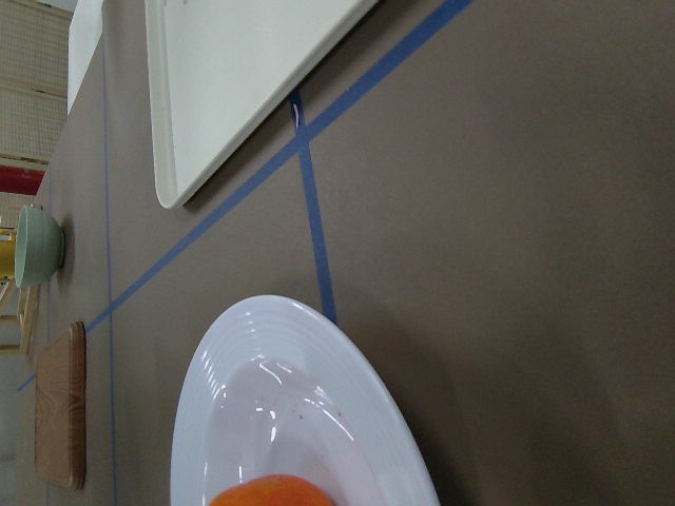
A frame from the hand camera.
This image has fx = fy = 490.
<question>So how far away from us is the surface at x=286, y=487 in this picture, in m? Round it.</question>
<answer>About 0.22 m.</answer>
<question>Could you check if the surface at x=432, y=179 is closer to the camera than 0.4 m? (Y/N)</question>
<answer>Y.</answer>
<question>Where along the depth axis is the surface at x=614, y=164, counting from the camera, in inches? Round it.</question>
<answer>About 6 in.</answer>
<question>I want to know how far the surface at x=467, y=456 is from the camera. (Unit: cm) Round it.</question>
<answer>Its depth is about 18 cm.</answer>
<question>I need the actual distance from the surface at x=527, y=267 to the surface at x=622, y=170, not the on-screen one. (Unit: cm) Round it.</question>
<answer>Approximately 4 cm.</answer>
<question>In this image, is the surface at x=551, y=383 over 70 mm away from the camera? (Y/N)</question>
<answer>Y.</answer>
